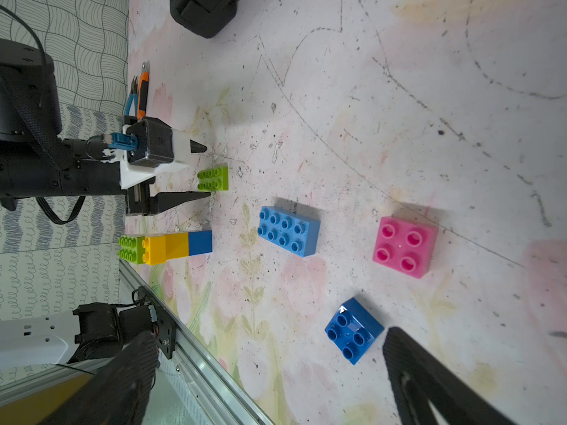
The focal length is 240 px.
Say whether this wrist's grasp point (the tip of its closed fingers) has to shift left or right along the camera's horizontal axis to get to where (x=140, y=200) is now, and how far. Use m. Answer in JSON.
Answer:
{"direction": "left", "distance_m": 0.157}

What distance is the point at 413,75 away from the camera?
17.7cm

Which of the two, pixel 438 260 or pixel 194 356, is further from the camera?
pixel 194 356

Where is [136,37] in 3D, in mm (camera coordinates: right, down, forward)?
(-379, -419, 575)

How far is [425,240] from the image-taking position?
158mm

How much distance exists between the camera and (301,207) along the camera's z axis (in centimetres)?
24.7

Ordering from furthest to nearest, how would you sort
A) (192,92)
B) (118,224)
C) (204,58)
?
1. (118,224)
2. (192,92)
3. (204,58)

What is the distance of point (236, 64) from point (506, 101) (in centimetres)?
28.2

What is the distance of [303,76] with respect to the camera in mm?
239

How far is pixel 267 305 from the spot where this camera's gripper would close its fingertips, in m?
0.195

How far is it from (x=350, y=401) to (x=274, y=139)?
248 millimetres

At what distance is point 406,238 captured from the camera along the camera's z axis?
0.162m

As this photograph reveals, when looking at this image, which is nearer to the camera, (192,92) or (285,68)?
(285,68)

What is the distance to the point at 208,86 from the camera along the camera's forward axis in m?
0.357

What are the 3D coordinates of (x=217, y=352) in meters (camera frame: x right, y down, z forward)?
(-0.102, 0.198, 0.357)

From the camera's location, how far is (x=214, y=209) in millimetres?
353

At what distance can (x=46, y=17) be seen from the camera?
0.518 meters

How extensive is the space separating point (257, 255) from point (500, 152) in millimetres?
231

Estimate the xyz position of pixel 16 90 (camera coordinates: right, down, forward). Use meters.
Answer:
(-0.206, -0.088, 0.167)

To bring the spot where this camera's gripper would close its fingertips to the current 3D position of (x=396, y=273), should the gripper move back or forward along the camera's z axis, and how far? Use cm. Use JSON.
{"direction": "forward", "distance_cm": 9.4}

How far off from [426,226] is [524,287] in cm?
5.6

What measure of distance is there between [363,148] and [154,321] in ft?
1.690

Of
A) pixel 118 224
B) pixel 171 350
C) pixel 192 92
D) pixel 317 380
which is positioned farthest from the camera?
pixel 118 224

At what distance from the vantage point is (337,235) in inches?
8.70

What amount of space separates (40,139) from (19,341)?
1.060 ft

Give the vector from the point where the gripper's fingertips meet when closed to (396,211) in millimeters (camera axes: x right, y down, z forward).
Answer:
(92, -50, 92)

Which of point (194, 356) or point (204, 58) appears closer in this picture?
point (204, 58)
